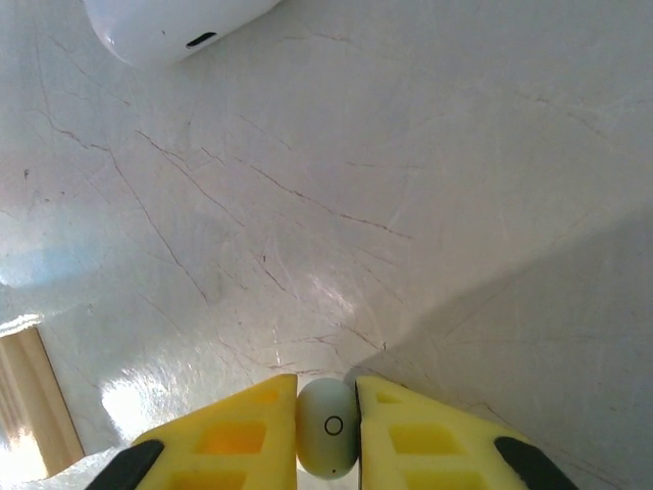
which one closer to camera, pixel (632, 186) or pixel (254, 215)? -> pixel (632, 186)
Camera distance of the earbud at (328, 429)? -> 3.2 inches
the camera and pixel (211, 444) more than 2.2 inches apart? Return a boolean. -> true
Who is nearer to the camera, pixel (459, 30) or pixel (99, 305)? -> pixel (459, 30)
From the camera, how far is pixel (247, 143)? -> 4.0 inches
